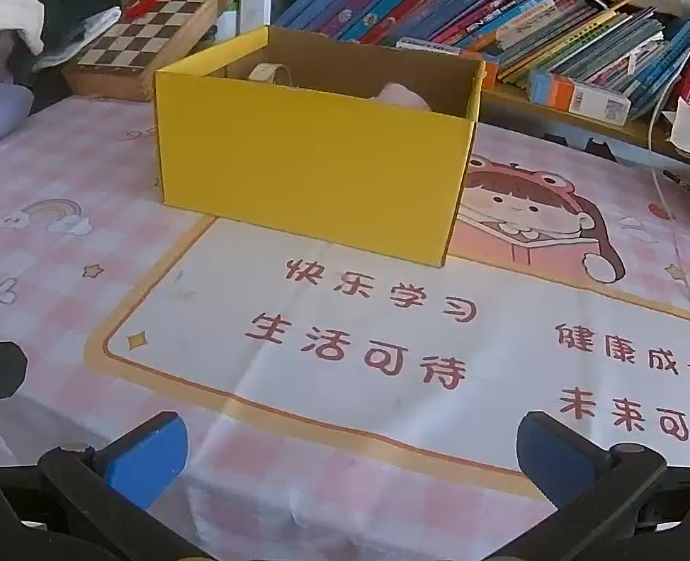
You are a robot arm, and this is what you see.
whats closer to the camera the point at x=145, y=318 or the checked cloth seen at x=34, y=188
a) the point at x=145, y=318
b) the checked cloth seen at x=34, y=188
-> a
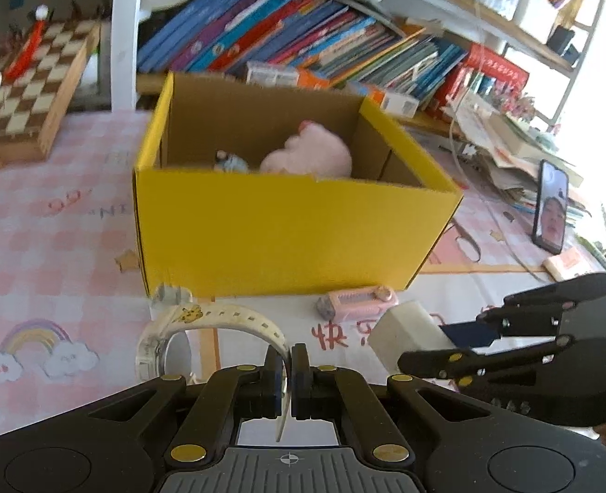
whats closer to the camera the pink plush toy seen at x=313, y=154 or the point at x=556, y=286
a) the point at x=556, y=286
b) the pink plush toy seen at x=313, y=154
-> a
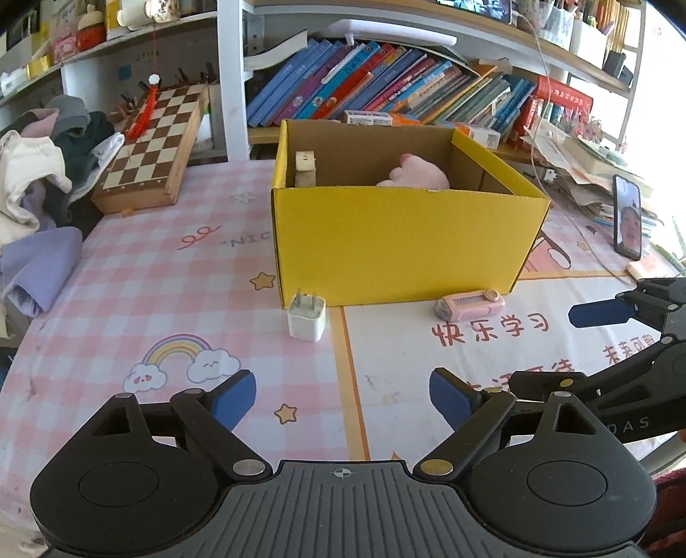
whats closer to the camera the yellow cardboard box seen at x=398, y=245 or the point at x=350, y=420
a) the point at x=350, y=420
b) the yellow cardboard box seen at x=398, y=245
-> a
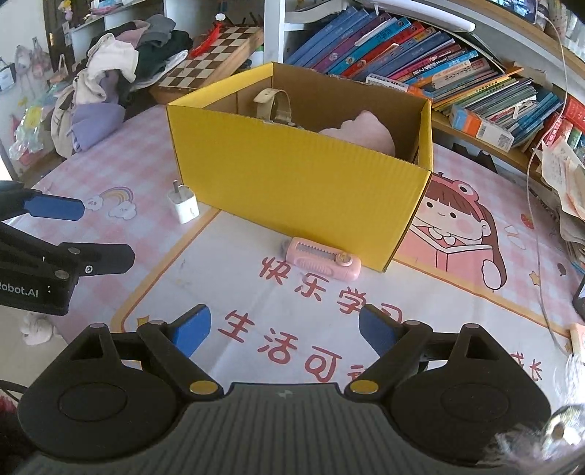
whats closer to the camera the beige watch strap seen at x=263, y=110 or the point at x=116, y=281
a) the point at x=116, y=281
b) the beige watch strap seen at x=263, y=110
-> a
